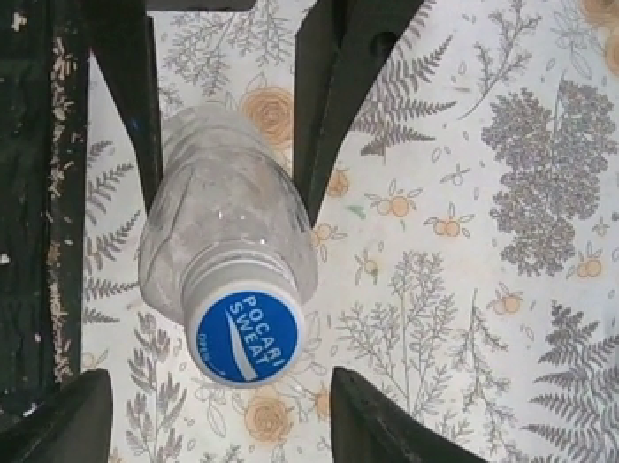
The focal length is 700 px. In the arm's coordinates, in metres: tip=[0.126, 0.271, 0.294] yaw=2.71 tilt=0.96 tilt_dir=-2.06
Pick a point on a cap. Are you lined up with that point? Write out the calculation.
Cap: at (244, 313)
Spot straight below the gripper: (215, 379)
Error right in the image ≈ 0.007 m
Error up in the image ≈ 0.015 m
Image right, in the arm's axes = (cos(yaw), sin(yaw)) = (cos(2.71), sin(2.71)) = (-0.908, 0.418)
Image up, in the arm's axes = (-sin(yaw), cos(yaw)) = (-0.418, -0.908)
Move = error right × image right + error up × image up = 0.007 × (-0.908, 0.418) + 0.015 × (-0.418, -0.908) = (-0.013, -0.011) m
Goal = tip + move = (0.126, 0.271) + (-0.013, -0.011) = (0.113, 0.260) m
Length of the move = √((-0.013)² + (-0.011)²) = 0.017 m
Lined up (within 0.02 m)? 0.017 < 0.02, so yes
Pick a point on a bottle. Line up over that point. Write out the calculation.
Bottle: at (229, 260)
Spot straight below the gripper: (215, 379)
Error right in the image ≈ 0.004 m
Error up in the image ≈ 0.030 m
Image right, in the arm's axes = (cos(yaw), sin(yaw)) = (cos(2.71), sin(2.71)) = (-0.908, 0.418)
Image up, in the arm's axes = (-sin(yaw), cos(yaw)) = (-0.418, -0.908)
Move = error right × image right + error up × image up = 0.004 × (-0.908, 0.418) + 0.030 × (-0.418, -0.908) = (-0.016, -0.026) m
Goal = tip + move = (0.126, 0.271) + (-0.016, -0.026) = (0.110, 0.245) m
Length of the move = √((-0.016)² + (-0.026)²) = 0.031 m
Lined up already (within 0.02 m)? 0.031 ≥ 0.02, so no
